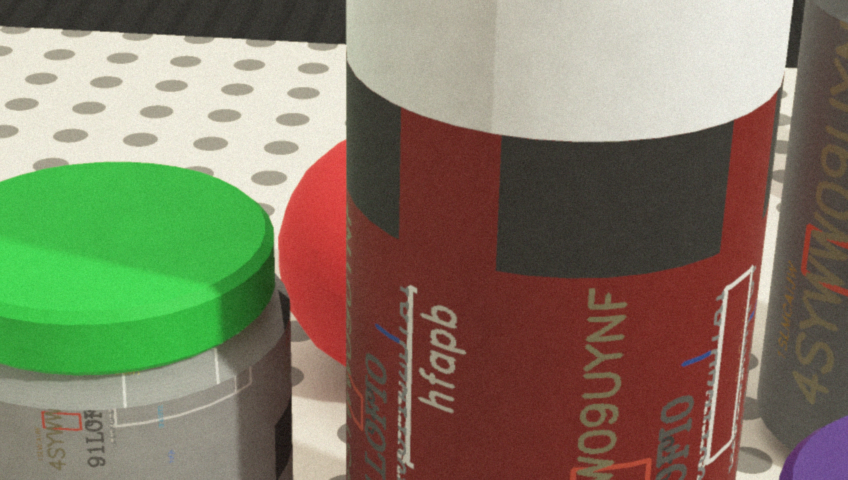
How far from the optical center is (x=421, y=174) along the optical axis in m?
0.34

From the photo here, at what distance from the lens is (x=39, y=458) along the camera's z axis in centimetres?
36.6

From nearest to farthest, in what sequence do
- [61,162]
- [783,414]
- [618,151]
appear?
1. [618,151]
2. [783,414]
3. [61,162]

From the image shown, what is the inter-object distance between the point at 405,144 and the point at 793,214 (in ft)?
0.58

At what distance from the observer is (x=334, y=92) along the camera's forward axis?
74.4 centimetres

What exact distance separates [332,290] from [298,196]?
0.03 meters

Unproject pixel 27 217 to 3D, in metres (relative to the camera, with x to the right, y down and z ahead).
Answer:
(-0.087, -0.005, 0.392)

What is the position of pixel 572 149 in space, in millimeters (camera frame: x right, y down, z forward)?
(27, -16, 324)

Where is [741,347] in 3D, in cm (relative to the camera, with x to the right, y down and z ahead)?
(6.5, 2.2, 36.8)

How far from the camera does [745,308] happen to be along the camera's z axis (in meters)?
0.36

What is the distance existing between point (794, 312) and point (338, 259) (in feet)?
0.42

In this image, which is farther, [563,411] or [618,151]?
[563,411]

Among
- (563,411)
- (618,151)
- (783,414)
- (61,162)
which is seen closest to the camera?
(618,151)

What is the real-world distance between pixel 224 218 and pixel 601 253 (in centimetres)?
9.7

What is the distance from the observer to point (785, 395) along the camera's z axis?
0.50 metres

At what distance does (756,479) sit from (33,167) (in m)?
0.31

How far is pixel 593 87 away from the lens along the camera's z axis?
1.045 ft

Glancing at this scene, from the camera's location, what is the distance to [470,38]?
0.32 metres

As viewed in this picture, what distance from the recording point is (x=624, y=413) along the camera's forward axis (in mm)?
352

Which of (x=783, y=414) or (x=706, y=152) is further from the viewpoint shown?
(x=783, y=414)

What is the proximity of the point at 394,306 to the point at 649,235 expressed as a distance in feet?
0.18

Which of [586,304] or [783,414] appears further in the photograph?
[783,414]

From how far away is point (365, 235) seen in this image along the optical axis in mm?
359
